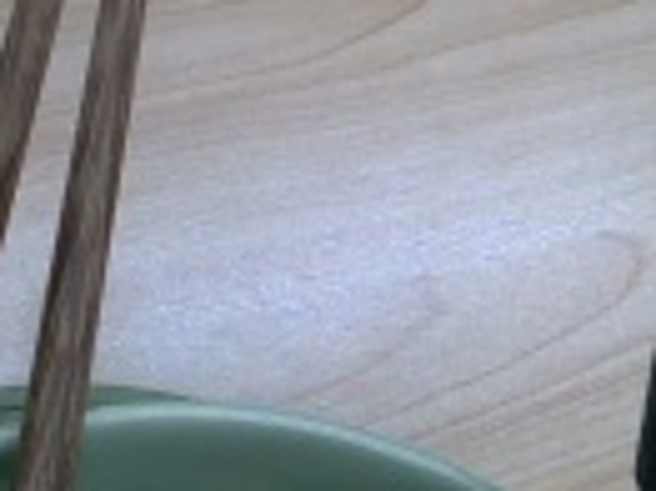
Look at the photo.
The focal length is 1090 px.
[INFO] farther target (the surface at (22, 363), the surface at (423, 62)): The surface at (423, 62)
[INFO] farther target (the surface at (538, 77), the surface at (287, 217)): The surface at (538, 77)
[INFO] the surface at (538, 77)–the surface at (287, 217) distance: 63 mm
